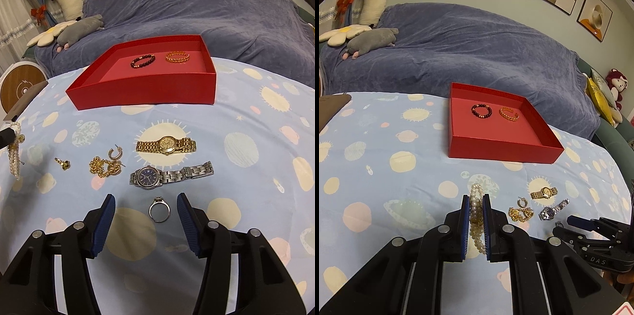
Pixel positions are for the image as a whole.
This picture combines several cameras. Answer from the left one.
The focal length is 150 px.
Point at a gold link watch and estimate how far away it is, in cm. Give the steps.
Pixel: (166, 145)
Opposite edges: (136, 145), (195, 145)
Size in the image = 195 - 136 = 59 px
Physical size ≈ 6.9 cm
Depth = focal length * physical size / size in the image = 150 * 6.9 / 59 = 17.5 cm
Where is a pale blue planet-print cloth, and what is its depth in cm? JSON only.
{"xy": [253, 184], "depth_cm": 12.2}
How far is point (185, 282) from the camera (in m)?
0.09
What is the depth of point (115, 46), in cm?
32.8
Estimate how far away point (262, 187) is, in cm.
11.7
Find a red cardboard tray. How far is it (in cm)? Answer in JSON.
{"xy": [145, 89], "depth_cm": 19.1}
